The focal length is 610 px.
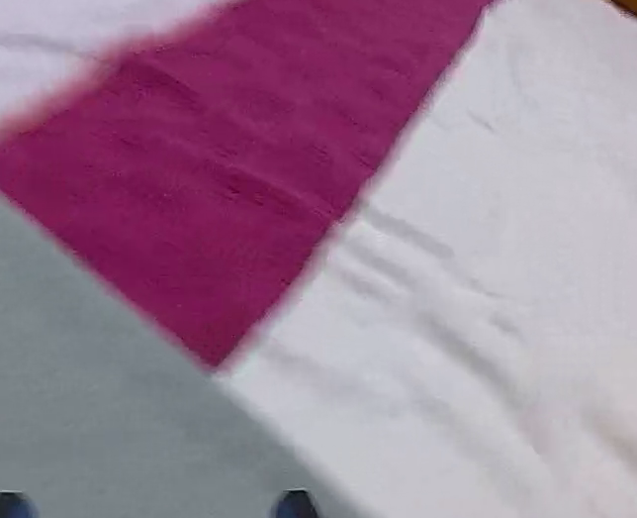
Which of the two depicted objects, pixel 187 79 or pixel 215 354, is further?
pixel 187 79

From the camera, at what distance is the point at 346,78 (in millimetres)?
430

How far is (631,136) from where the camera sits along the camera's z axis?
552 mm

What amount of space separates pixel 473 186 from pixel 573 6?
760 mm

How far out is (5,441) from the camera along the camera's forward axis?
0.18m

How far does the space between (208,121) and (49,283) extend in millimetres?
153

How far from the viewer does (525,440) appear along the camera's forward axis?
25.3cm

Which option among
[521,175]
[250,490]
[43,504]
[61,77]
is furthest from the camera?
[521,175]

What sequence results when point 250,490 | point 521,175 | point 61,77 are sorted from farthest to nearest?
1. point 521,175
2. point 61,77
3. point 250,490

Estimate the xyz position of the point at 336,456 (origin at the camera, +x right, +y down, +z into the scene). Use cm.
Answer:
(0.9, 7.3, 22.2)

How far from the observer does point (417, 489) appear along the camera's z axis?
22.2 centimetres

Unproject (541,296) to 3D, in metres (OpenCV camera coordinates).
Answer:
(0.125, 0.017, 0.322)

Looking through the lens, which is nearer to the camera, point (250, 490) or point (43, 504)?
point (43, 504)

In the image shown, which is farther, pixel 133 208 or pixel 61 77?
pixel 61 77

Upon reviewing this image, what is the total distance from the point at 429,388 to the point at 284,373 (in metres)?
0.07

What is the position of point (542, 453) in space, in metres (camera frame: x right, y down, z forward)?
(0.104, 0.080, 0.252)

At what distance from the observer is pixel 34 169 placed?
282 millimetres

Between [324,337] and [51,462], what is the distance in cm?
12.5

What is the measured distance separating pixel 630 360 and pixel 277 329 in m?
0.21

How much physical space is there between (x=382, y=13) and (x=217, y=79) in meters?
0.25

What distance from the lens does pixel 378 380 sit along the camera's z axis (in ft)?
0.83

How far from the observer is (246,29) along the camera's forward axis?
44.9cm

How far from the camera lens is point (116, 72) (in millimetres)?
362
